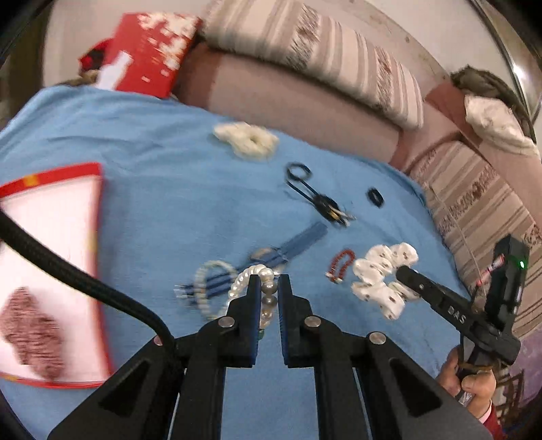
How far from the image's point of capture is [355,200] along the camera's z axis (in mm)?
433

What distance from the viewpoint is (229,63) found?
42.4 cm

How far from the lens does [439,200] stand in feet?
1.851

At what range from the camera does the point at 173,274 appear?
0.200 metres

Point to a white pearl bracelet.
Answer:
[244, 281]

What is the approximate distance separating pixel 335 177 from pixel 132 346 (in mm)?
480

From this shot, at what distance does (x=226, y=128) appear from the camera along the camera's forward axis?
14.25 inches

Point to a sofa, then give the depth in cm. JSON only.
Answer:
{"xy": [289, 91], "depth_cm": 48.5}

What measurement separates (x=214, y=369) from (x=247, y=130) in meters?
0.387

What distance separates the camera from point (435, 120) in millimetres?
593

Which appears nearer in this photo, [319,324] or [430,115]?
[319,324]

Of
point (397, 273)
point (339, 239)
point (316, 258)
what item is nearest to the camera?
point (397, 273)

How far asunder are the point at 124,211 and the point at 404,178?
782 mm

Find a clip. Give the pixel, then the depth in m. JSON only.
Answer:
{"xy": [316, 196], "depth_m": 0.368}

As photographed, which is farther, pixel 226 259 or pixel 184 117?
pixel 184 117

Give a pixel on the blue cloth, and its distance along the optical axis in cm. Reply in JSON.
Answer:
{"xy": [169, 203], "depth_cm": 25.0}

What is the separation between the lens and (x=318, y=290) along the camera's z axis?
0.257 meters

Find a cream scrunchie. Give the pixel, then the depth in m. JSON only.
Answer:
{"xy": [246, 140], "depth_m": 0.367}

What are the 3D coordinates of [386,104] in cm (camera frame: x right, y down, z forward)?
(33.7, -34.1, 47.9)

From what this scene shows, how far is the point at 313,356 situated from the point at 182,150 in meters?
0.357

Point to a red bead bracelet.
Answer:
[340,266]

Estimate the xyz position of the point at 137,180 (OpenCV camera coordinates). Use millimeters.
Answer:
(-188, -57, 249)

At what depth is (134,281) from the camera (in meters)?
0.176
